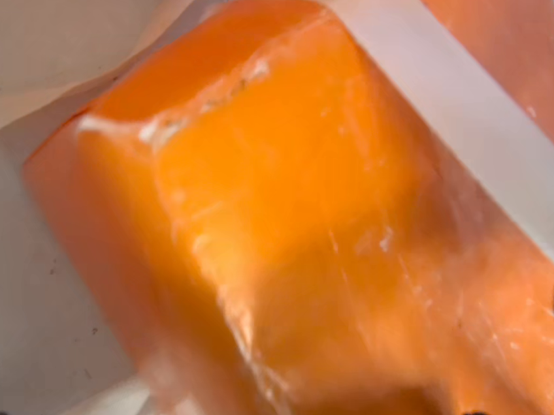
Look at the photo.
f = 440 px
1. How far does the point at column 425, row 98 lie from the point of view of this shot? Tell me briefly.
The camera is separated from the point at column 425, row 98 by 8.1 centimetres.
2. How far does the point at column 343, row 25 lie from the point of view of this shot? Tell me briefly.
The camera is separated from the point at column 343, row 25 by 8.1 centimetres.
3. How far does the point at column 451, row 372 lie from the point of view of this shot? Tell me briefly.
The camera is separated from the point at column 451, row 372 by 9.8 centimetres.
